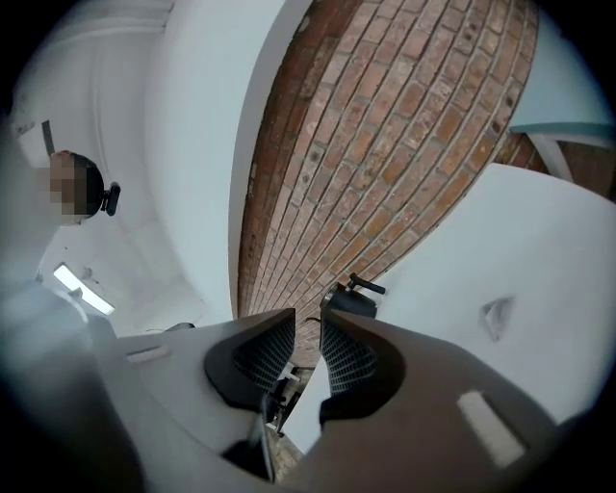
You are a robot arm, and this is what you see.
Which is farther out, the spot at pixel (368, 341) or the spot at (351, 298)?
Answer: The spot at (351, 298).
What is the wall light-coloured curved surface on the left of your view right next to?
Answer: A brick surface.
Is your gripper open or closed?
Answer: Slightly open.
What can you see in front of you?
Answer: I can see bricks, white surfaces, a person's head with a dark device on it, a bright light, some black equipment and my gripper's fingers.
